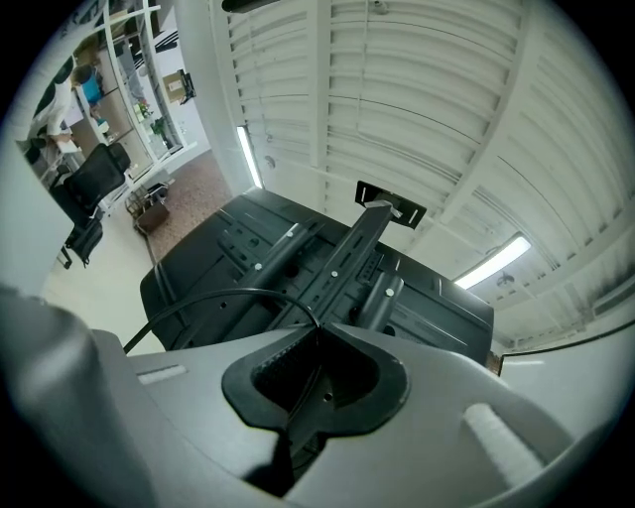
Find the distance between point column 220, row 179 and the camera. Measure in centimetres. -> 388cm.
the depth at point column 345, row 221 in centimetres? -> 235cm.
At what distance from the camera does point column 361, row 251 appear in centimetres? -> 33cm.
Point column 417, row 135 from point column 239, row 174, distance in centimetres? -> 327cm.
Tell me the distance from the camera to point column 364, row 172. Measure in centimetres. -> 154cm.
Is point column 417, row 135 nearer the camera than point column 193, row 315, or is it the reverse? -> Point column 193, row 315.
